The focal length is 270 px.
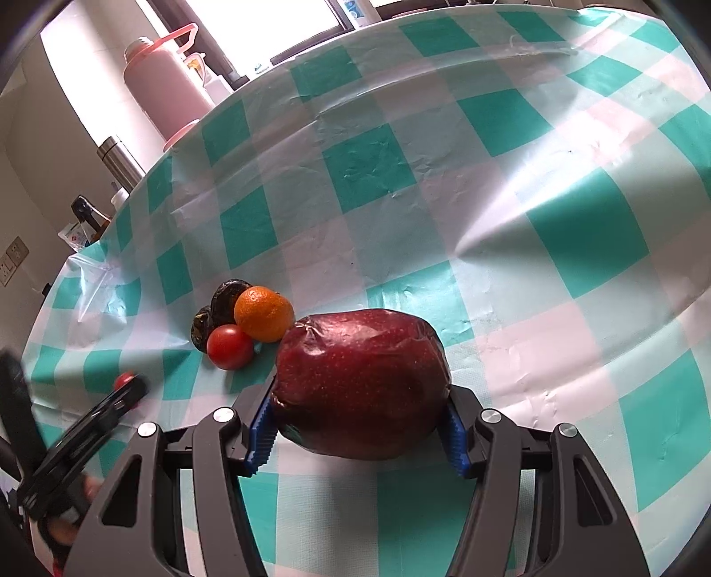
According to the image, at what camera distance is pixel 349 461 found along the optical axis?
0.361 feet

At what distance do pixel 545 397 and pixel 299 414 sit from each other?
9.8 cm

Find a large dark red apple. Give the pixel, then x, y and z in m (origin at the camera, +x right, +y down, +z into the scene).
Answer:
(361, 382), at (0.001, 0.025, 0.075)

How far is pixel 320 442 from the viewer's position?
0.262 ft

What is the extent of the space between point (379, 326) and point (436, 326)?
0.061 metres

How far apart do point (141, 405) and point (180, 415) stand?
0.272 feet

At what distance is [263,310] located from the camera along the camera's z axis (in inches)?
6.42

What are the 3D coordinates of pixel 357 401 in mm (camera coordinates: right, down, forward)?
(0, 31, 74)

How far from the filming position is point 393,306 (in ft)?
0.518

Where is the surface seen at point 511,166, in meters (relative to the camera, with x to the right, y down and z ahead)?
(0.099, -0.082, 0.141)

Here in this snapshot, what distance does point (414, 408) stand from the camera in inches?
3.01

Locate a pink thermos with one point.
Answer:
(165, 80)

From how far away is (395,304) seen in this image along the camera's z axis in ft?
0.518

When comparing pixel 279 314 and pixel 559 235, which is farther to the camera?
pixel 279 314

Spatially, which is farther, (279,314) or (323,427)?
(279,314)

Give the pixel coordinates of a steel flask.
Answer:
(120,160)

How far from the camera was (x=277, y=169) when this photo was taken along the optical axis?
0.202 meters

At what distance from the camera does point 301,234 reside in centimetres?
20.0

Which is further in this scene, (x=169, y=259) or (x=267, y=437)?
(x=169, y=259)

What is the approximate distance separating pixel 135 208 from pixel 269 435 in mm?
358
